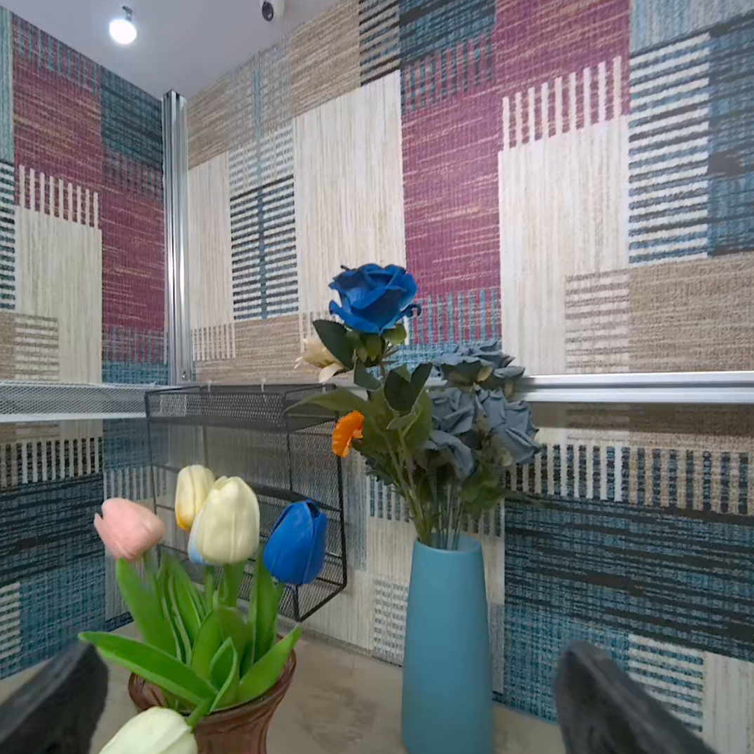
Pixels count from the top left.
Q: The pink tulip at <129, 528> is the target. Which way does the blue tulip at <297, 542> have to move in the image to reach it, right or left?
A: left
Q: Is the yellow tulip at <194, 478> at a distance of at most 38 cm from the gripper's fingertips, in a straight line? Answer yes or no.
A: Yes.
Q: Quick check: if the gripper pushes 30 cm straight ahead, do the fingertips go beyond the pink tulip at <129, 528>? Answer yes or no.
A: Yes.
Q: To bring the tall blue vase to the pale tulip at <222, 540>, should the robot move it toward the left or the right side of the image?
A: left
